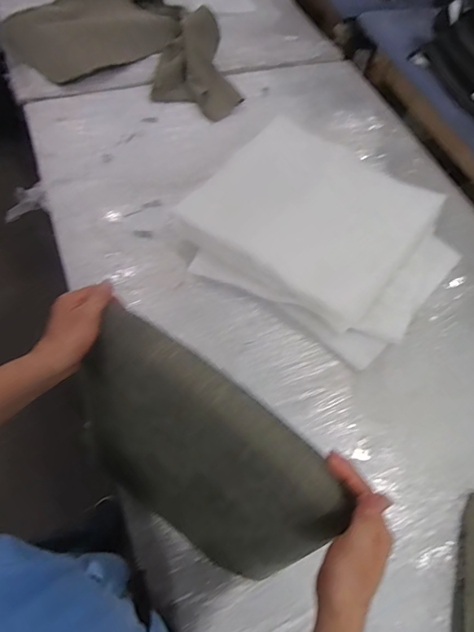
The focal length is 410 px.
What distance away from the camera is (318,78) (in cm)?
150.6

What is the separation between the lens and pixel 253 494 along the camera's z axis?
51.3 centimetres

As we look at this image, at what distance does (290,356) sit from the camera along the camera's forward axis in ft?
3.125

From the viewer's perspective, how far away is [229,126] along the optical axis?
4.278 ft

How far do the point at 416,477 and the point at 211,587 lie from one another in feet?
1.493

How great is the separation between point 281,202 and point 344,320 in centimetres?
36.7

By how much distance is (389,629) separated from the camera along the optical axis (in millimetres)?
713

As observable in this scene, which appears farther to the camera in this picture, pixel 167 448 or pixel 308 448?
pixel 167 448

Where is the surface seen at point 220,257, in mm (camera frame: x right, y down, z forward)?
(-41, -149, 1033)

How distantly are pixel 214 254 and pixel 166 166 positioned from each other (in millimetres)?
367

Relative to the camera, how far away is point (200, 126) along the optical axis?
1.311m

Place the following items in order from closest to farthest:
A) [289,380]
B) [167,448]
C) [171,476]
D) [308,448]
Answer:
[308,448], [167,448], [171,476], [289,380]

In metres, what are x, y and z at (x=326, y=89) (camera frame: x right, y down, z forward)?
(0.322, -0.815, 1.476)

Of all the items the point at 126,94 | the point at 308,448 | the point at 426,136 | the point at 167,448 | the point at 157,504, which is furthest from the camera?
the point at 426,136

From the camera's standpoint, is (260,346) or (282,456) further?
(260,346)

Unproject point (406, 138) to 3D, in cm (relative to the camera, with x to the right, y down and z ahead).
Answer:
(56.9, -59.7, 138.1)

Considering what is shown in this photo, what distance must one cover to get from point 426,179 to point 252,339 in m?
0.786

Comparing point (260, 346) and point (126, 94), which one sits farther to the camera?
point (126, 94)

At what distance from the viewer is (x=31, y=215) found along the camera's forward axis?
1763 millimetres

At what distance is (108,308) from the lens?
0.529 meters

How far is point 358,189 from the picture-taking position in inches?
45.33

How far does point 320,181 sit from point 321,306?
39.0cm

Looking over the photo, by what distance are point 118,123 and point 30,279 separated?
0.726 metres
